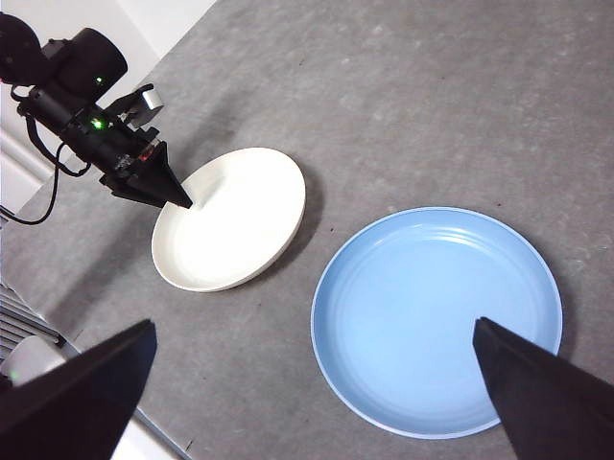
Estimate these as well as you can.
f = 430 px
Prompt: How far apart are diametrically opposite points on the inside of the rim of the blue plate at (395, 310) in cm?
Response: About 19 cm.

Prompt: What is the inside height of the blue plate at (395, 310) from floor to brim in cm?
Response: About 2 cm.

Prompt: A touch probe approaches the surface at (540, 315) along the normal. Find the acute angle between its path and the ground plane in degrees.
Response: About 51 degrees.

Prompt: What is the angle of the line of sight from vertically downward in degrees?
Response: About 40 degrees.

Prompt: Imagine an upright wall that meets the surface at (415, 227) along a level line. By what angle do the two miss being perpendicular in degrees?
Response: About 34 degrees.

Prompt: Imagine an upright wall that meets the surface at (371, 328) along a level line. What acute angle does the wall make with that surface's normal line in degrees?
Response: About 4 degrees.

